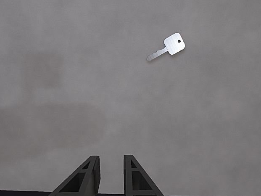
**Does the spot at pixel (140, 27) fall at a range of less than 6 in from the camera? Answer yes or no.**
no

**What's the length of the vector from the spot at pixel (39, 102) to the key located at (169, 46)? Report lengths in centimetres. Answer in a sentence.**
Measured in 3D, the distance from the spot at pixel (39, 102) to the key located at (169, 46) is 19.4 cm.

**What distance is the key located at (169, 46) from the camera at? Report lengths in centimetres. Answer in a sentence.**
In camera coordinates, the key located at (169, 46) has a depth of 24.0 cm.

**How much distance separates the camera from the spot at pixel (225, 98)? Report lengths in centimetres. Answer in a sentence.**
From the viewpoint of this photo, the spot at pixel (225, 98) is 26.2 cm away.

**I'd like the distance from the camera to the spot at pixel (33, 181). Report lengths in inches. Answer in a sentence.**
The z-distance from the camera to the spot at pixel (33, 181) is 11.1 in.

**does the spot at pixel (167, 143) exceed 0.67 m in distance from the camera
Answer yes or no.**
no

